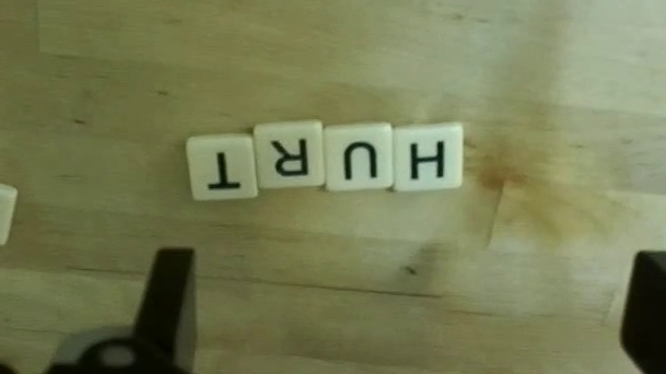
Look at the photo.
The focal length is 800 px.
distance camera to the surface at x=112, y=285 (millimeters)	241
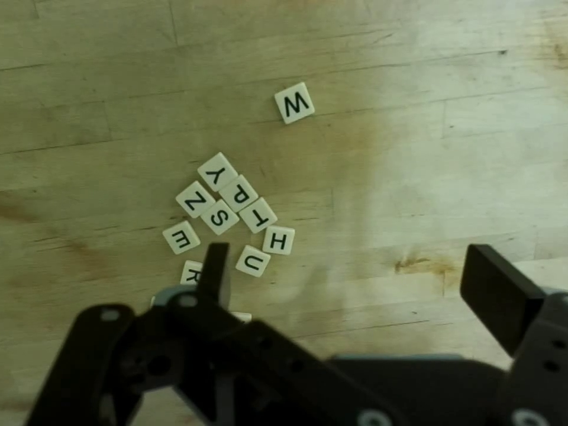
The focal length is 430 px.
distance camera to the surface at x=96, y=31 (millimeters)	234
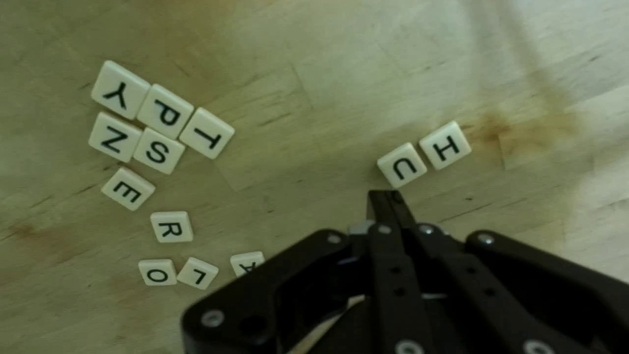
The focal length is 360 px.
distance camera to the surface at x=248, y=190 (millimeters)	184
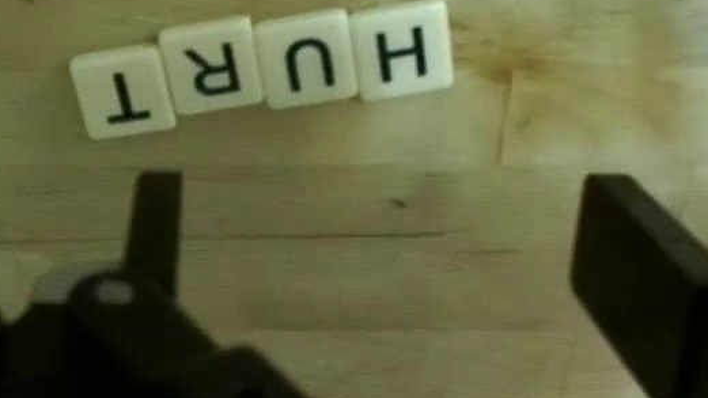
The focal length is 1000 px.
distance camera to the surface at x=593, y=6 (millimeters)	202
